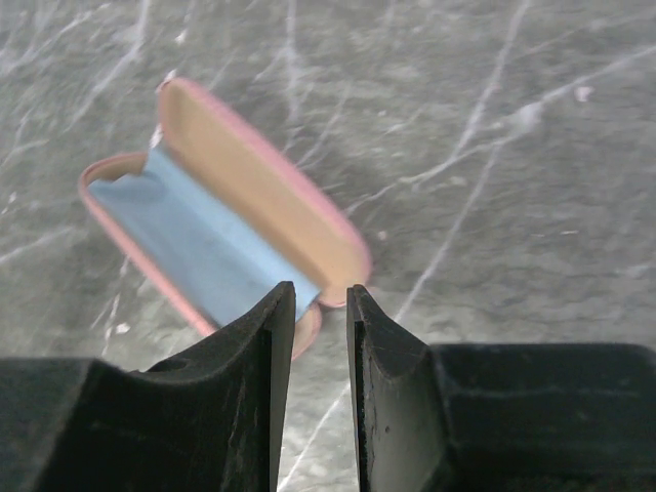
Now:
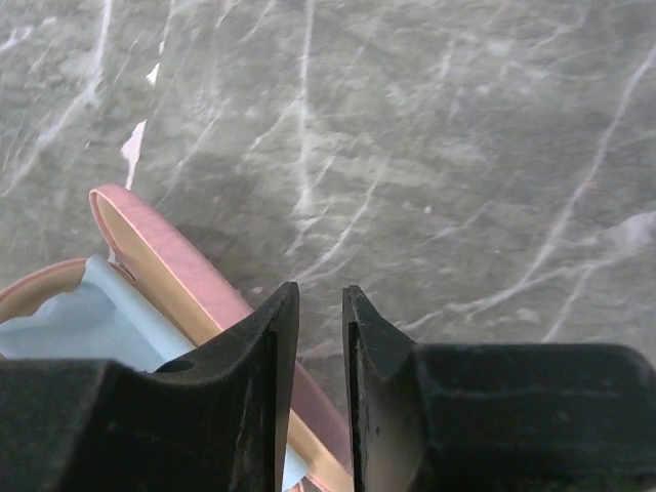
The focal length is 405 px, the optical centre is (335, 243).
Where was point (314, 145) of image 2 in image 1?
[299, 76]
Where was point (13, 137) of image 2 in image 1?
[75, 88]
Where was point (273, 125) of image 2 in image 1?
[269, 65]
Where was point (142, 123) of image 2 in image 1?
[173, 71]
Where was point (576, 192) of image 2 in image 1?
[485, 92]
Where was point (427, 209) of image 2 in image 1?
[382, 113]
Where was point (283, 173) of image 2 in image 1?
[277, 97]
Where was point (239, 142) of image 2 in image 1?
[244, 79]
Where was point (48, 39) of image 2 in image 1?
[103, 18]
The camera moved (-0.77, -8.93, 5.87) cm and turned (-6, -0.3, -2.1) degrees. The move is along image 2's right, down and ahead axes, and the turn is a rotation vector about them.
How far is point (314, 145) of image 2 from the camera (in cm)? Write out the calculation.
In image 1: (299, 76)
Lens distortion: small
Without the rotation = (299, 76) rotated by (6, 0.3, 2.1) degrees = (307, 23)
Disparity in y = 23 - 145 = -122 px
Pixels from centre = 23 - 243 = -220 px
Depth = (focal length × move down - pixels from centre × move ahead) / disparity = (405 × (-8.93) - (-220) × 5.87) / (-122) = (-3616.65 - (-1291.4)) / (-122) = -2325.25 / (-122) = 19.1 cm
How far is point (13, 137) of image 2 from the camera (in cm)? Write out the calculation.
In image 1: (75, 88)
Lens distortion: small
Without the rotation = (75, 88) rotated by (6, 0.3, 2.1) degrees = (72, 28)
Disparity in y = 28 - 137 = -109 px
Pixels from centre = 28 - 243 = -215 px
Depth = (focal length × move down - pixels from centre × move ahead) / disparity = (405 × (-8.93) - (-215) × 5.87) / (-109) = (-3616.65 - (-1262.05)) / (-109) = -2354.6 / (-109) = 21.6 cm
